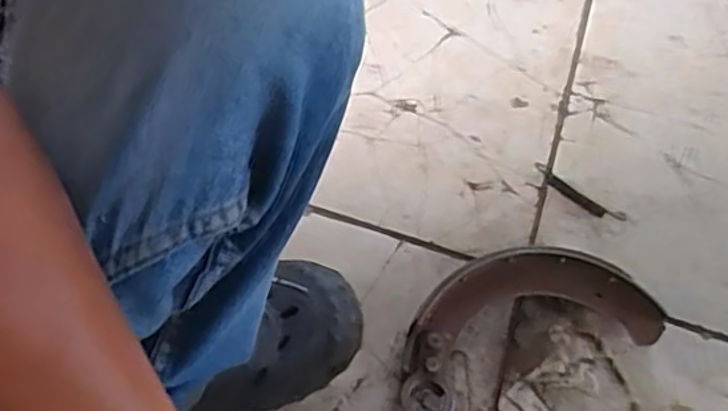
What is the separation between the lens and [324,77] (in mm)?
298

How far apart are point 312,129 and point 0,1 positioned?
0.122 metres

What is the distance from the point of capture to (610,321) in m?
0.668

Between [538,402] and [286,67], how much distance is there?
46.3cm

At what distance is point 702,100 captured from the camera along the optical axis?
776mm

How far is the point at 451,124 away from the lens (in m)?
0.762

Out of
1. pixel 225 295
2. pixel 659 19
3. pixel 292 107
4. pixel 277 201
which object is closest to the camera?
pixel 292 107

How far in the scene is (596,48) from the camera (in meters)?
0.804

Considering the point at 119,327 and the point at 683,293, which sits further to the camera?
the point at 683,293

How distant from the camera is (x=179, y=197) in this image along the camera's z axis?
0.936 ft

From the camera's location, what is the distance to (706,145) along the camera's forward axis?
0.754 m

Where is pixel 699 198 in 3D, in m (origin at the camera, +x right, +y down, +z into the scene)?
(0.320, -0.006, 0.736)

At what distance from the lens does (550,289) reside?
67.3 cm

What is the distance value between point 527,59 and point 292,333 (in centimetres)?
39.1

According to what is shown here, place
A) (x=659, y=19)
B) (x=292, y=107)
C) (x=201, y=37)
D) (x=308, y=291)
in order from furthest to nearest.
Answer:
(x=659, y=19) > (x=308, y=291) > (x=292, y=107) > (x=201, y=37)

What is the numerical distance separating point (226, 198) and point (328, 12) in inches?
3.14

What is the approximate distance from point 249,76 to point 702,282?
0.563 m

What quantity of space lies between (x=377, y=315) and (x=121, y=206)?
413 mm

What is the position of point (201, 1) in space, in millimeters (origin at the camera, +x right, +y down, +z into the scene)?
(-52, -65, 247)

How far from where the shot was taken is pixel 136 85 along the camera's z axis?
26.1cm

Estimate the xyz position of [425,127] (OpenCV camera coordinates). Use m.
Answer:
(0.061, -0.078, 0.763)

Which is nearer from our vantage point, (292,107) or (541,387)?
(292,107)

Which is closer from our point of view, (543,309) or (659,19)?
(543,309)
